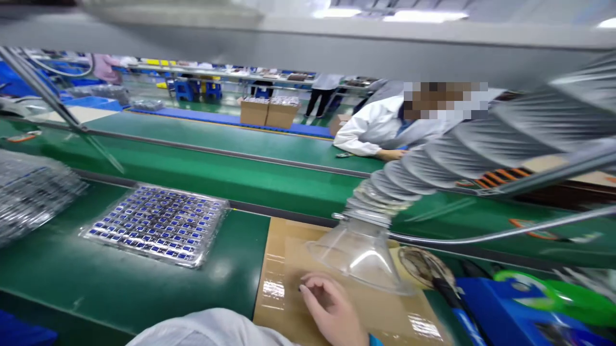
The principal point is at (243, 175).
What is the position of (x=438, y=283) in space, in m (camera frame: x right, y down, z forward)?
(0.403, 0.295, 0.316)

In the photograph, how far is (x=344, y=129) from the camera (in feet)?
2.835

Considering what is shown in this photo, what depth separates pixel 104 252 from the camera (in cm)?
36.8

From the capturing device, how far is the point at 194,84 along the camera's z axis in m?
4.529

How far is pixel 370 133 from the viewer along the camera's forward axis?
0.841 meters

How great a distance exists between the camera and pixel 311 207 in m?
0.519

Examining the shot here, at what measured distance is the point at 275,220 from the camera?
1.529 ft

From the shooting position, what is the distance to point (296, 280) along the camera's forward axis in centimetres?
36.7

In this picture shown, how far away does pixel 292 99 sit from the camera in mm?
2335

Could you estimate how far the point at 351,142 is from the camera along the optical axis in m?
0.866
